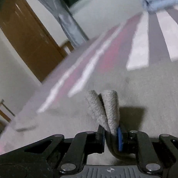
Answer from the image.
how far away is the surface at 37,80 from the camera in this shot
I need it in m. 2.63 meters
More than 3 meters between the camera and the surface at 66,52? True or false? false
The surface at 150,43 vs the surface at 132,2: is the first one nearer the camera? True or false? true
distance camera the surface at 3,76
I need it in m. 2.21 meters
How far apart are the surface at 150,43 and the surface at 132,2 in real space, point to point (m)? 1.42 meters
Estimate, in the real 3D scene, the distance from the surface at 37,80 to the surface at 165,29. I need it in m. 2.57 meters
